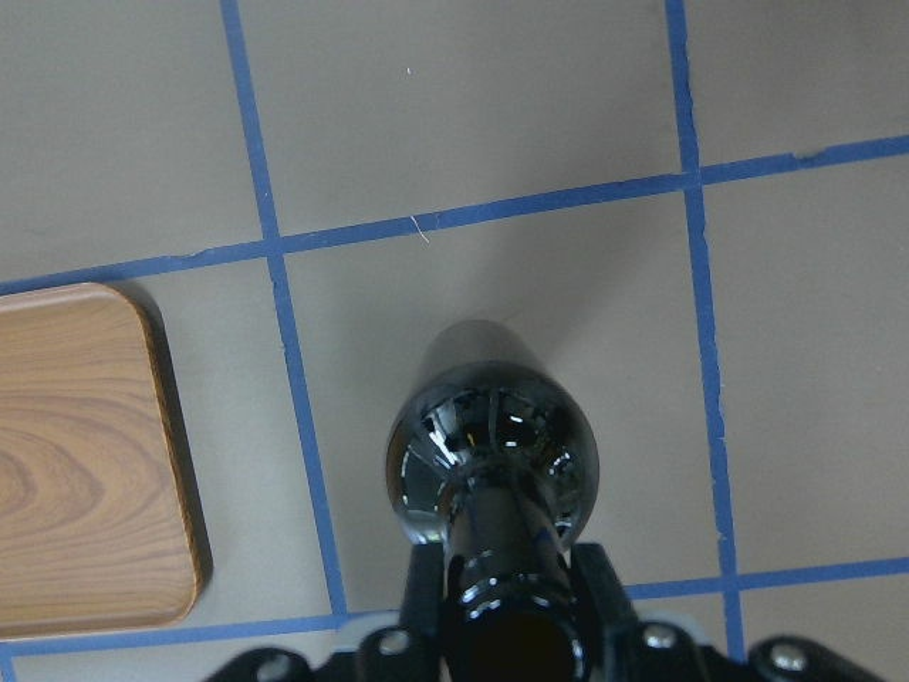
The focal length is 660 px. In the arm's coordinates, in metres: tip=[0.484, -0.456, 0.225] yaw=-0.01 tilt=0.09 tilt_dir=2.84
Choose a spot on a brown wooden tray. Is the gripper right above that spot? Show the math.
Brown wooden tray: at (100, 554)
Where the gripper would land: (506, 579)
Error right in the image: about -0.270 m
Error up in the image: about -0.099 m, after correcting for the viewing angle (in raw pixels, the point is above the landing spot)
Image right, in the arm's axes = (cos(yaw), sin(yaw)) = (cos(-0.01), sin(-0.01)) = (1.000, -0.010)
Image up, in the arm's axes = (-sin(yaw), cos(yaw)) = (0.010, 1.000)
Move = error right * image right + error up * image up = -0.270 * (1.000, -0.010) + (-0.099) * (0.010, 1.000) = (-0.271, -0.096) m
New position = tip + move = (0.484, -0.456) + (-0.271, -0.096) = (0.213, -0.552) m
Distance to move = sqrt((-0.271)^2 + (-0.096)^2) = 0.288 m
Lined up (within 0.02 m)? 0.288 >= 0.02, so no
